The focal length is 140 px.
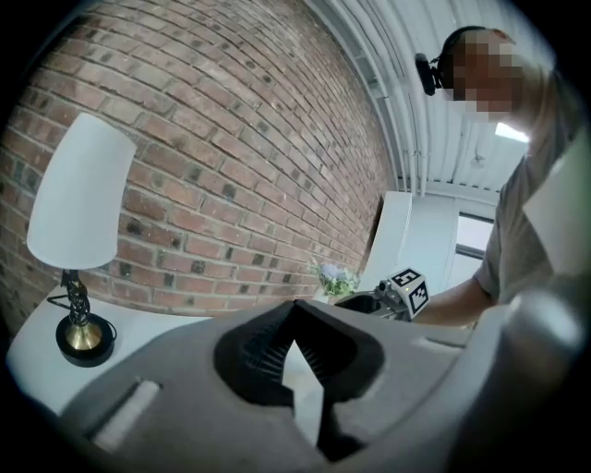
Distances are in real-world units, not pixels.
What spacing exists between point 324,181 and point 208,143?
1.696 ft

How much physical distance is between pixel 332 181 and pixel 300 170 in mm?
243

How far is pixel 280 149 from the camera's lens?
1.468 ft

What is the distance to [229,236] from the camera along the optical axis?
0.40 meters

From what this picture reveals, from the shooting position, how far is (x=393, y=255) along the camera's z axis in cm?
110.7

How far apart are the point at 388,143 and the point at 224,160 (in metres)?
1.93

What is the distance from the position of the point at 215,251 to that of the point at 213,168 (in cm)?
23.8

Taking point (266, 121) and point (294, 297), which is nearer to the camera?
point (266, 121)

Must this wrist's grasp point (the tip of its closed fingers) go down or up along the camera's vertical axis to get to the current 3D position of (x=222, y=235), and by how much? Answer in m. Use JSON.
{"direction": "up", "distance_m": 0.053}

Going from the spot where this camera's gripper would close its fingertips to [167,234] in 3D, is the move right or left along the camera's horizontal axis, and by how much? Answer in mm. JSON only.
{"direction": "left", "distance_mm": 332}

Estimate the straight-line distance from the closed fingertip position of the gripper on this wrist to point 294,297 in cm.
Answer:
64.4

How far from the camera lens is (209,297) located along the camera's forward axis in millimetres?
389

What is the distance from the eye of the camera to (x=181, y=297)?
0.33 metres

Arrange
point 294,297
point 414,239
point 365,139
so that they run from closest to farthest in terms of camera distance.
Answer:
point 294,297 → point 365,139 → point 414,239

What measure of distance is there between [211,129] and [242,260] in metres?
0.41

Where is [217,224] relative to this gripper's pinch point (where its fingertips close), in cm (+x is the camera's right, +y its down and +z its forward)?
(-23.1, -8.3, 26.2)

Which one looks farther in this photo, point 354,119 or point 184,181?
point 354,119

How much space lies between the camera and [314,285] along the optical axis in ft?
2.63

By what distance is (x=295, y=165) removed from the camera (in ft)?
1.67

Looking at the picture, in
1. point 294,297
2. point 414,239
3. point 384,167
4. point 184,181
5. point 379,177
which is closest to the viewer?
point 184,181

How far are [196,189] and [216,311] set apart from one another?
1.316 ft

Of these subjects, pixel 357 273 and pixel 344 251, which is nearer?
pixel 344 251

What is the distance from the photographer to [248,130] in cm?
35.8

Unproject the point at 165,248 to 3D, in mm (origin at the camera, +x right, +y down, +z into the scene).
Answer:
(-334, 36, 285)

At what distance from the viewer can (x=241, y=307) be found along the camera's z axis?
1.584 ft

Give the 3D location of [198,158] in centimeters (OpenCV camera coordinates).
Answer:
(-25.0, -19.9, 29.1)

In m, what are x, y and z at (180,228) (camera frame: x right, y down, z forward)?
(-0.297, -0.017, 0.304)
